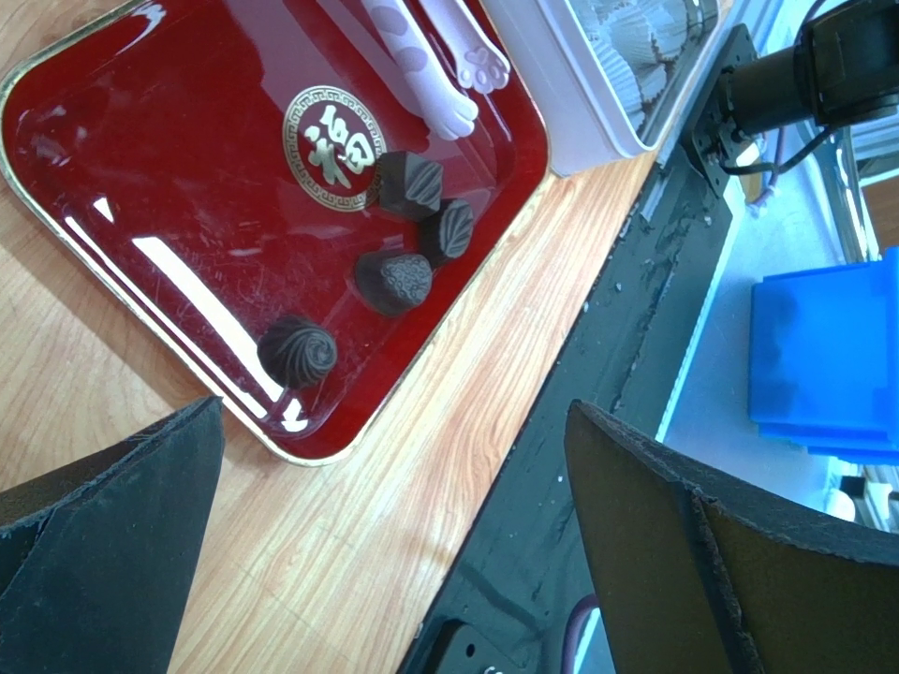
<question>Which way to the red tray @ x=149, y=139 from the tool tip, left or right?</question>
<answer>left</answer>
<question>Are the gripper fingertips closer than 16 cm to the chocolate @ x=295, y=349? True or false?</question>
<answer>True</answer>
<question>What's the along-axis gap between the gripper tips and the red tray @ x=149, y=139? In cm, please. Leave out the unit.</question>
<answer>11.1</answer>
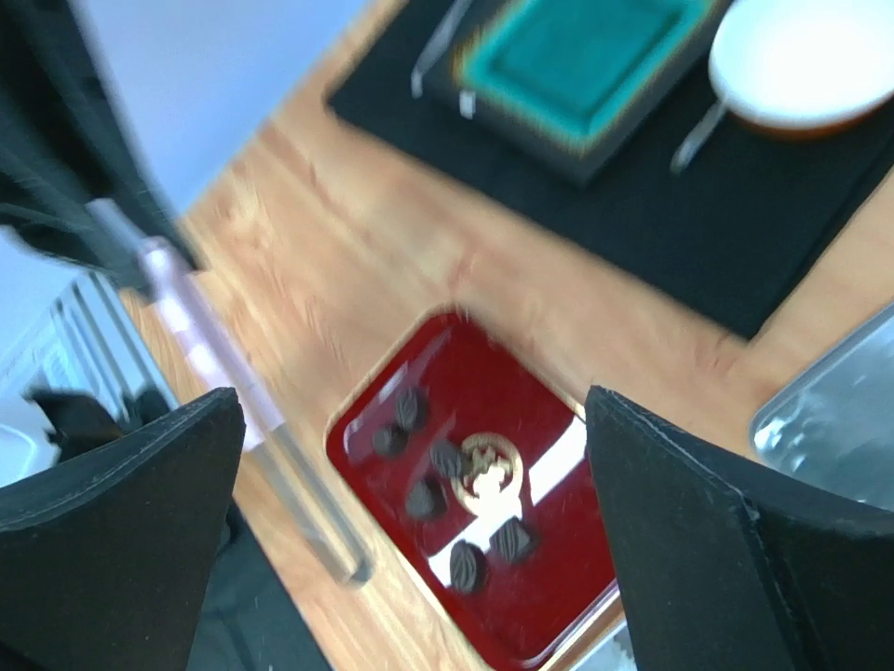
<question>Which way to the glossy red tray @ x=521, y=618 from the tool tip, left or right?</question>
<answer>right</answer>
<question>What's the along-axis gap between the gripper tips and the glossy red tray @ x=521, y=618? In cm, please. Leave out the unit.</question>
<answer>2.7</answer>
